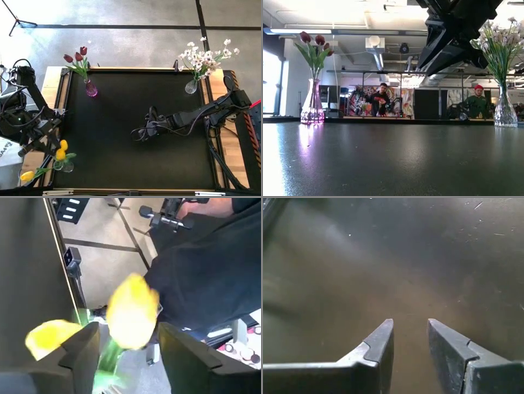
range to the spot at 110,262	2.0 meters
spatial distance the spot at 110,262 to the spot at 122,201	1.3 meters
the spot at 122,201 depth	2.8 meters
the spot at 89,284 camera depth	1.7 meters
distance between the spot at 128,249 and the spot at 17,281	2.0 meters
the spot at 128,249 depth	2.3 meters
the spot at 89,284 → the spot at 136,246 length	1.1 meters
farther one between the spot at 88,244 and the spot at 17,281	The spot at 88,244
